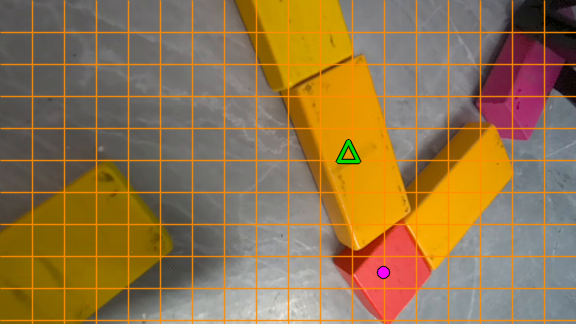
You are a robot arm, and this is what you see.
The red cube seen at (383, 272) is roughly three centimetres across.
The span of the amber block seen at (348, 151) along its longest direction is six centimetres.
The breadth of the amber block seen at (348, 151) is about three centimetres.
